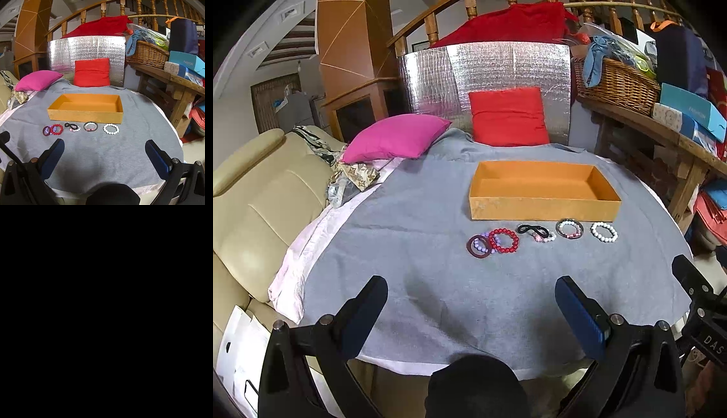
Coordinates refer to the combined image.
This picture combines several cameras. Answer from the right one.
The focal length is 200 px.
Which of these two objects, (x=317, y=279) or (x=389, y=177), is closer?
(x=317, y=279)

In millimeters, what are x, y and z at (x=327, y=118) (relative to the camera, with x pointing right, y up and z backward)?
(-880, 633, -862)

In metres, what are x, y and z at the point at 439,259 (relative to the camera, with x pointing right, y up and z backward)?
(-0.060, -0.078, -0.381)

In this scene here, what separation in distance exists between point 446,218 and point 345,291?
0.30 m

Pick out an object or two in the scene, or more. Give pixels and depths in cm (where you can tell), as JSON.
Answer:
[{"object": "beige sofa", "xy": [261, 205]}, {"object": "empty orange box", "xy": [544, 205], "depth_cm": 40.0}, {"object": "pink cushion", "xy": [396, 138], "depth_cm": 62.4}, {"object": "red cushion", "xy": [508, 117], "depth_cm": 92.1}, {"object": "silver panel", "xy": [486, 77], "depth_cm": 90.4}, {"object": "red bead bracelet", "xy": [505, 240]}]

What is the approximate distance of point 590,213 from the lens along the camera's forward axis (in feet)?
1.27

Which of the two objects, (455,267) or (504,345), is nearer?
(504,345)

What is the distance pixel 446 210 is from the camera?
510 mm

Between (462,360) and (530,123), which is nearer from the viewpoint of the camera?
(462,360)

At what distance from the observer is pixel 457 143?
78.7 cm

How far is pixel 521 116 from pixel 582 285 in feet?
2.98

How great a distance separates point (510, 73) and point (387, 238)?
1.07 m

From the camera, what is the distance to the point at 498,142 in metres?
0.92

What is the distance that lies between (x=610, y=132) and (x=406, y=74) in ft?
4.34

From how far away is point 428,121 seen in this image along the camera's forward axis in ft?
2.45

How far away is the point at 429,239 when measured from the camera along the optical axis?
42.7 cm

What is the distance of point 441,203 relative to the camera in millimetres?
536

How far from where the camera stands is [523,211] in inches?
16.55
